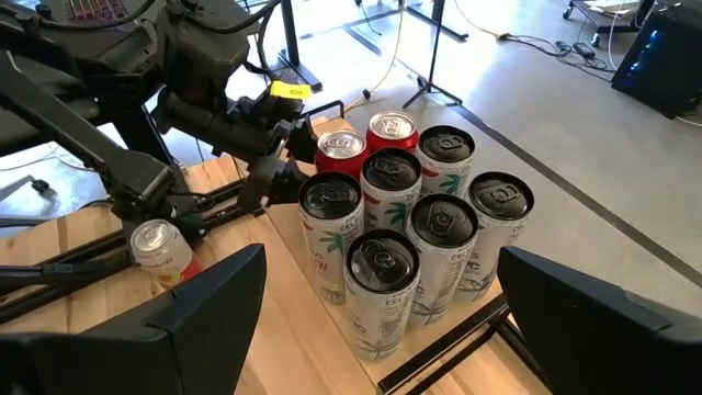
On which side of the silver can seen at column 500, row 195 does the gripper appear in the picture, right or left? -> left
To bring the red can seen at column 393, row 133 over to the silver can seen at column 500, row 195, does the robot need to move it down or up in the image? -> down
Say the red can seen at column 393, row 133 slides left. Does it end up farther from the gripper? Answer yes or no. -> no
